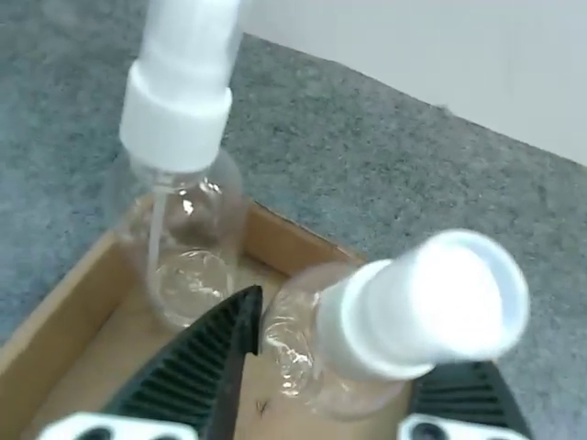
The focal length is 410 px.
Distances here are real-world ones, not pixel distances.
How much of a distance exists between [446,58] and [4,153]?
25.0 cm

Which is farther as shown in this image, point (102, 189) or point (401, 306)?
point (102, 189)

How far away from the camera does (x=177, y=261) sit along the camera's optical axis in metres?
0.131

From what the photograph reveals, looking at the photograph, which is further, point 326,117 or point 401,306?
point 326,117

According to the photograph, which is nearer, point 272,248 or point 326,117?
point 272,248

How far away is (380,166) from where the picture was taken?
9.70 inches

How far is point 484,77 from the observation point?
253 millimetres

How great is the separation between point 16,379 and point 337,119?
0.669 feet

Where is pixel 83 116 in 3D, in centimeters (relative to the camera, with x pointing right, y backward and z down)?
(-12.1, -22.8, -5.7)

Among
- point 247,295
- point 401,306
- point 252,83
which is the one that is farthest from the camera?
point 252,83

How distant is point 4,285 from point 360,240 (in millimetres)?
167

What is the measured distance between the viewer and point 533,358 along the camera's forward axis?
20.6 cm

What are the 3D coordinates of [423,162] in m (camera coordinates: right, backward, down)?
(0.073, -0.253, -0.035)

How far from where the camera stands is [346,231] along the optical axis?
221 millimetres

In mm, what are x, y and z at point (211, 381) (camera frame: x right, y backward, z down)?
(-20, -87, 34)

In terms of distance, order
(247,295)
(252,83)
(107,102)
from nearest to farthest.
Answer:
(247,295) < (107,102) < (252,83)

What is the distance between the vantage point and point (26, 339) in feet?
0.443

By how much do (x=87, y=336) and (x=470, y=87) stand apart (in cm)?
25.0

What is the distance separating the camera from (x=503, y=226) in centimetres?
24.0

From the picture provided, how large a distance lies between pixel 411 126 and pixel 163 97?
208mm

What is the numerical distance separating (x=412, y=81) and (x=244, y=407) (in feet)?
0.714

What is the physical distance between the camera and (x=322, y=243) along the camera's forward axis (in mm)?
172

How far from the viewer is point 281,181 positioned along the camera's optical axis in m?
0.230
